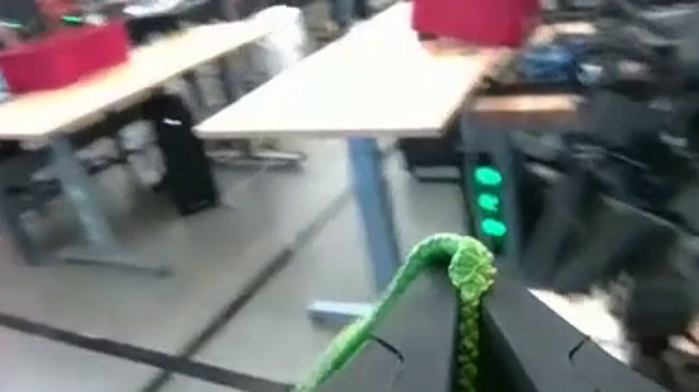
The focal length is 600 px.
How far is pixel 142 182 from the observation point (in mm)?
4316

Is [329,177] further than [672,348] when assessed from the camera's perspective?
Yes

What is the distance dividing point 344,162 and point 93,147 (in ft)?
5.31

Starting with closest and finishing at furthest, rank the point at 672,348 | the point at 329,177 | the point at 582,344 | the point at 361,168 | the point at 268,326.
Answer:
the point at 582,344
the point at 672,348
the point at 361,168
the point at 268,326
the point at 329,177

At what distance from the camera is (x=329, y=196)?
3587mm

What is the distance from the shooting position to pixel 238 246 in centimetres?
323.4

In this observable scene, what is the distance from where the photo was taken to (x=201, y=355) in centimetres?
244.8

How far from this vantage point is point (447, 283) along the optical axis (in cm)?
9.2

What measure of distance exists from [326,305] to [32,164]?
1998 millimetres

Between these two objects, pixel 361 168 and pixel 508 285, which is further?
pixel 361 168

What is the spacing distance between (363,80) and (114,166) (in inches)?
108.60

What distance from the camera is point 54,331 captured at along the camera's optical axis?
2847 millimetres

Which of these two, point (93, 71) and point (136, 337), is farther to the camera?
point (93, 71)

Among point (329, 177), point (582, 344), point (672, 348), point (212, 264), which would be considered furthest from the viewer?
point (329, 177)

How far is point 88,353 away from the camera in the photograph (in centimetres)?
263.2

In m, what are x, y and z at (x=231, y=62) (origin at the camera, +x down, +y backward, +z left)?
(-0.871, -3.997, 0.756)

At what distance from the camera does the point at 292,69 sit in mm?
2405

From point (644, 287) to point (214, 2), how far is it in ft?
15.60

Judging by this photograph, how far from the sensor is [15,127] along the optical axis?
8.911 ft

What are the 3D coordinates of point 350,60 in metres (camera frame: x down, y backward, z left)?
(-0.529, -2.355, -0.009)

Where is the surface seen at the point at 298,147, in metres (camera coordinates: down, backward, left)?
(-0.351, -4.424, 0.358)

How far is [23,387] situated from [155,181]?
6.470ft

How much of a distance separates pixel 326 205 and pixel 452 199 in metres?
0.77
